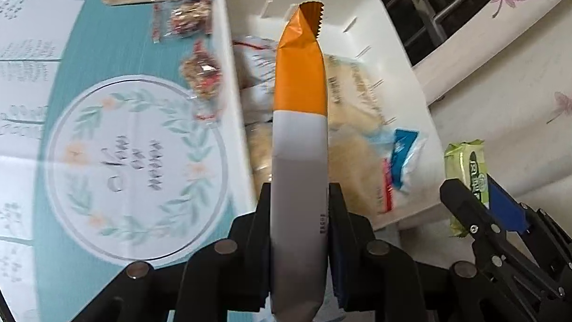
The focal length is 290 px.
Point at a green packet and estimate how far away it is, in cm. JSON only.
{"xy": [463, 158], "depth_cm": 16.1}
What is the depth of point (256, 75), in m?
0.304
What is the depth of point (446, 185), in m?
0.161
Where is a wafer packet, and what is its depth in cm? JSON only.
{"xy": [298, 220], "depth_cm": 8.9}
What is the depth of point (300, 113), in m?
0.101
